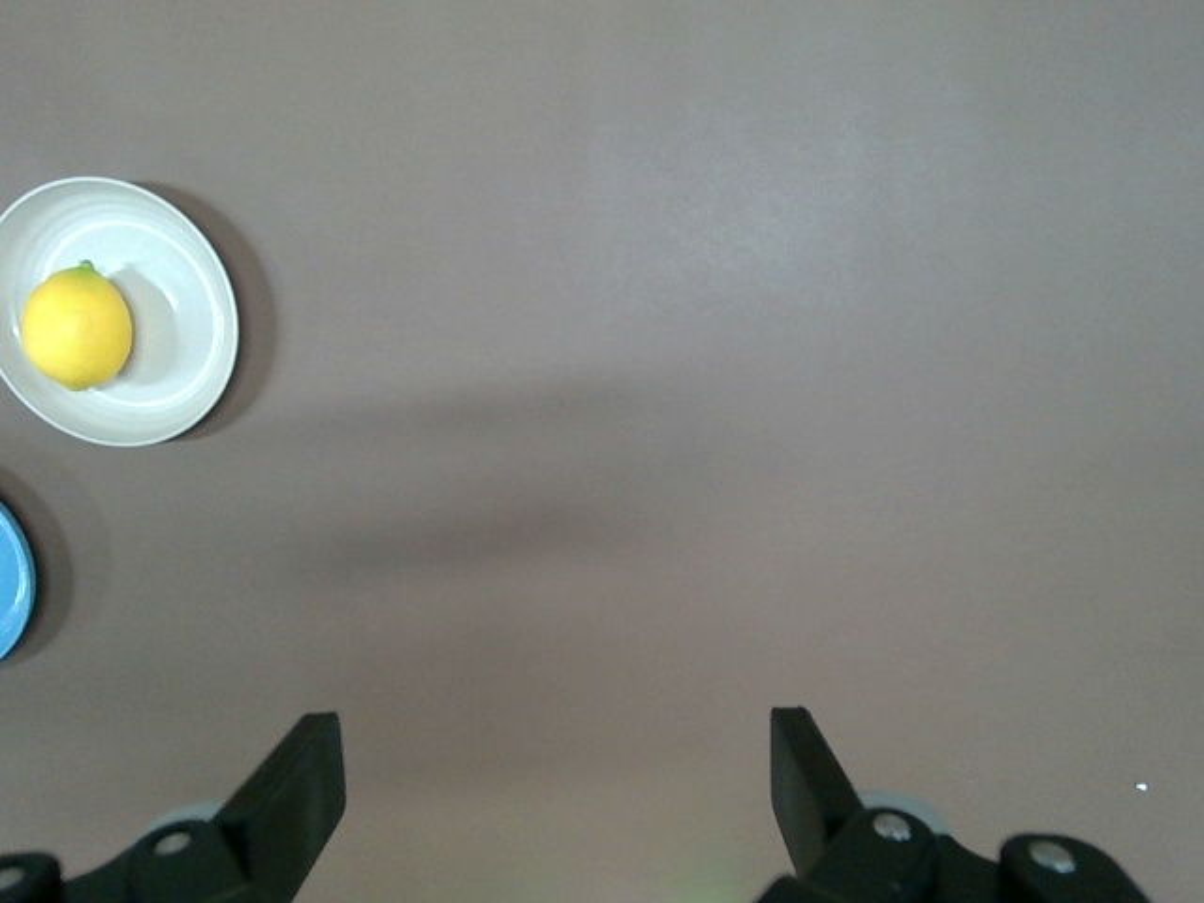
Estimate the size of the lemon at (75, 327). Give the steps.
Physical size ≈ 7.7 cm
Opposite edges: (51, 278), (103, 382)
Size in the image = √((103 − 51)² + (382 − 278)²) = 116 px
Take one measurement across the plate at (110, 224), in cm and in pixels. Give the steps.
Physical size ≈ 19.7 cm
Opposite edges: (119, 181), (119, 444)
Size in the image = 444 − 181 = 263 px
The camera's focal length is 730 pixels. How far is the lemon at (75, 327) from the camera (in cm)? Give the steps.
Distance from the camera = focal length × physical size ÷ size in the image = 730 × 7.7 ÷ 116 = 48.5 cm
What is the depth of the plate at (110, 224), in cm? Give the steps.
Distance from the camera = focal length × physical size ÷ size in the image = 730 × 19.7 ÷ 263 = 54.7 cm
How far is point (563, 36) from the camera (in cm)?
51.1
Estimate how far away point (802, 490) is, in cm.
56.7
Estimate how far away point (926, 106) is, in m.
0.510
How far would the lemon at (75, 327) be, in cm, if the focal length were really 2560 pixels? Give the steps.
Distance from the camera = focal length × physical size ÷ size in the image = 2560 × 7.7 ÷ 116 = 169.9 cm
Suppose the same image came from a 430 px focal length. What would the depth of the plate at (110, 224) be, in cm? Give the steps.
Distance from the camera = focal length × physical size ÷ size in the image = 430 × 19.7 ÷ 263 = 32.2 cm
